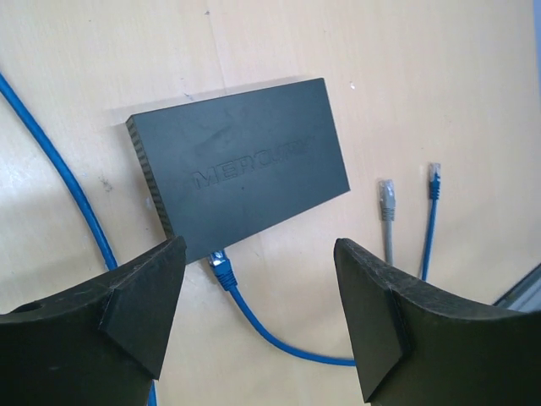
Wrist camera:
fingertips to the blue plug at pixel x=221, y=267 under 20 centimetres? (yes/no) yes
